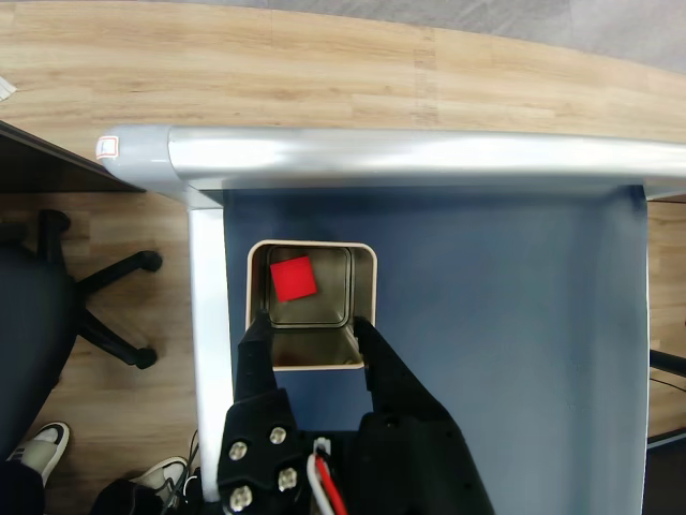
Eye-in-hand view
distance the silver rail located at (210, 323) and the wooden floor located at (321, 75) Approx. 88.4 cm
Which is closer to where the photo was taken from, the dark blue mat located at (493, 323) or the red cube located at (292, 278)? The red cube
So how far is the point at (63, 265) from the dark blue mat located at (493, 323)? Approx. 101.9 cm
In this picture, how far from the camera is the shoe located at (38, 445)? Approx. 71.0 cm
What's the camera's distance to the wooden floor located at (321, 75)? Approx. 83.9 cm
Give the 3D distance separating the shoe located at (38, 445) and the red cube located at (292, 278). Approx. 106.2 cm
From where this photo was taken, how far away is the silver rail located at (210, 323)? Approx. 22.4 cm
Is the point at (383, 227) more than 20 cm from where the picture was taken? Yes
